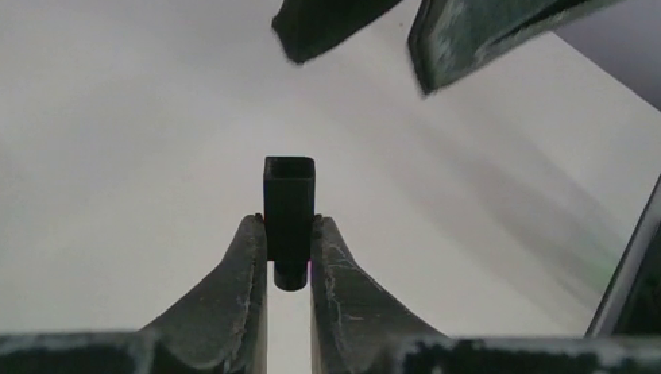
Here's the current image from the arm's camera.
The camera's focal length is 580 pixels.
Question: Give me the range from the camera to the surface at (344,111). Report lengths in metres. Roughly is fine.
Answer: Somewhere near 0.41 metres.

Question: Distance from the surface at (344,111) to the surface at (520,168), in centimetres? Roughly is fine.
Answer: ~14 centimetres

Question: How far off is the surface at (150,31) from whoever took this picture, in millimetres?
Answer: The depth is 387 millimetres.

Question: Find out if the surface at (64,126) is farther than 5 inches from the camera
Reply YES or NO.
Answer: YES

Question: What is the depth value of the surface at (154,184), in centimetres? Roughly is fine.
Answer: 32 centimetres from the camera.

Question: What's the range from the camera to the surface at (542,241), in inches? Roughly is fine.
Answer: Close to 16 inches.

